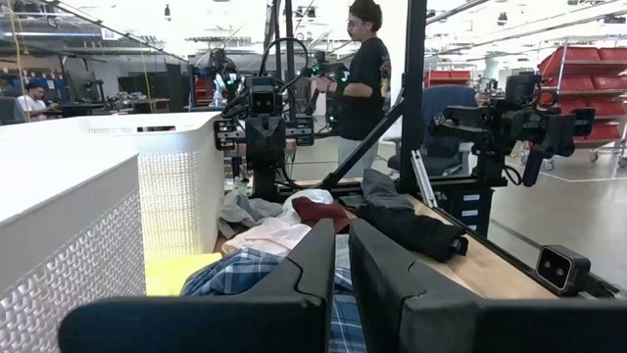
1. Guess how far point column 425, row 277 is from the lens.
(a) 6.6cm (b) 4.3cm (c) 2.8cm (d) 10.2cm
(a) 6.6cm
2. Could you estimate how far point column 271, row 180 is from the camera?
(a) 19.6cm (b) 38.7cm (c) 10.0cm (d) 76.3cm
(d) 76.3cm
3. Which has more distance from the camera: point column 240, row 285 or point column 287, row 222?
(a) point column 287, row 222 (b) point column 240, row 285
(a) point column 287, row 222
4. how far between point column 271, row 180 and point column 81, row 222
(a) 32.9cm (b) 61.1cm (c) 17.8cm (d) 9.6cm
(b) 61.1cm
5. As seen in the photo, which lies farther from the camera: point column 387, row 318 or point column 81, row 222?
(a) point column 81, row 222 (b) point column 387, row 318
(a) point column 81, row 222
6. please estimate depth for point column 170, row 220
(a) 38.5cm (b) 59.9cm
(a) 38.5cm
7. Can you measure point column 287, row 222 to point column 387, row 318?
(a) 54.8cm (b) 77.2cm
(a) 54.8cm
